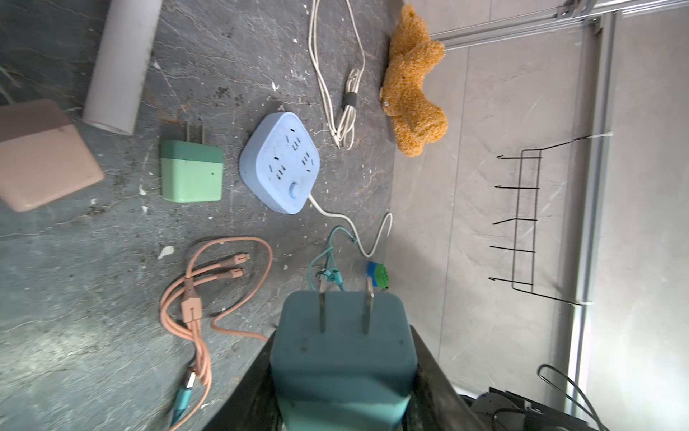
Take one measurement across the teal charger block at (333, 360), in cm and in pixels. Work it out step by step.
Physical size ~ 4.3 cm
Endpoints: (270, 360), (417, 360)
Size in pixels = 417 - 270 = 147 px
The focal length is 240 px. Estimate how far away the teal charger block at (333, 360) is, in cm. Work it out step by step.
Depth = focal length * physical size / size in pixels = 240 * 4.3 / 147 = 7.0 cm
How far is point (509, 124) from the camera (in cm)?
64.6
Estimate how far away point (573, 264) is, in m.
0.573
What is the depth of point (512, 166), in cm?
64.0
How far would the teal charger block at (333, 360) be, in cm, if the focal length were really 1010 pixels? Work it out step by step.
Depth = focal length * physical size / size in pixels = 1010 * 4.3 / 147 = 29.5 cm
